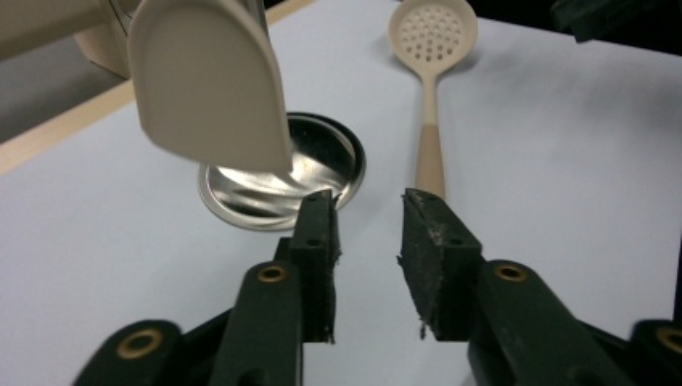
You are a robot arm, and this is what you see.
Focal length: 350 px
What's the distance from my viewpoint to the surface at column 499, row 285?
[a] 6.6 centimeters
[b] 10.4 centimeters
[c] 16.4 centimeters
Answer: a
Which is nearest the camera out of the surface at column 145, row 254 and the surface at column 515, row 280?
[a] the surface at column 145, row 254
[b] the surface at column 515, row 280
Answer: b
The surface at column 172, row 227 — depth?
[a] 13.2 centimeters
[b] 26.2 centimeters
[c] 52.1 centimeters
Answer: b
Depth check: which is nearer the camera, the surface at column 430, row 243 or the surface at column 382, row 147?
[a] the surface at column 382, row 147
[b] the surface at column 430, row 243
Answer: b
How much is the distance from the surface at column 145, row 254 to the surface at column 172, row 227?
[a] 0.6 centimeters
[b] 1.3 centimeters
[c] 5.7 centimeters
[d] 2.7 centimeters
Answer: d
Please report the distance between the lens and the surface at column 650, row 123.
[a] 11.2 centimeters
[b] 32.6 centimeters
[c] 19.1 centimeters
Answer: b
